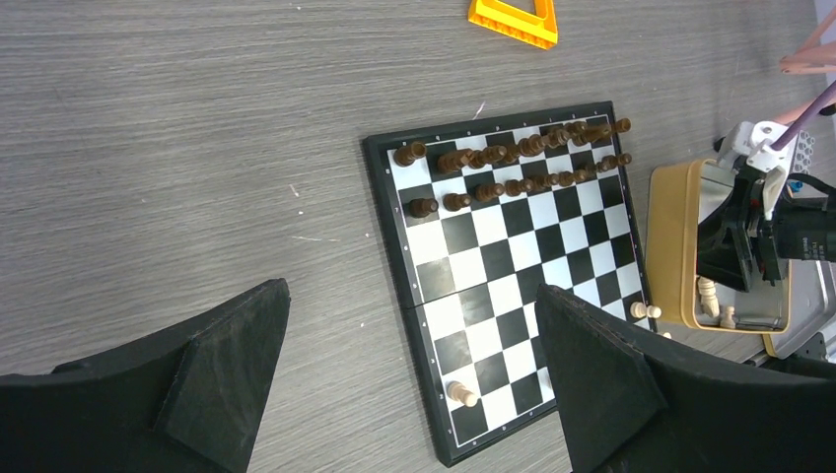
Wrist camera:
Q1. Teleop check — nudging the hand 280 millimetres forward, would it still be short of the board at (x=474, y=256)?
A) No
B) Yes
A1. A)

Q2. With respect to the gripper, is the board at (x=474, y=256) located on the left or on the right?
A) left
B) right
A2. B)

